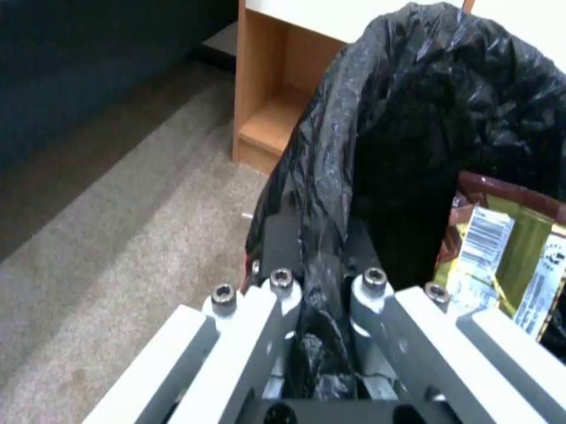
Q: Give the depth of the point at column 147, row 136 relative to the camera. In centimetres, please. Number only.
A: 73.0
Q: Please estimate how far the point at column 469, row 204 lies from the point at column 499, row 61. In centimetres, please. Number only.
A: 7.5
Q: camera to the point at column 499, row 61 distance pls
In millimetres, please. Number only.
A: 156
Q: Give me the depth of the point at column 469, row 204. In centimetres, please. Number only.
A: 20.2
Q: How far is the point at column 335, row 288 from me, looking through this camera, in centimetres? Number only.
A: 9.1
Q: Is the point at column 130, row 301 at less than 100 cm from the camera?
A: Yes.
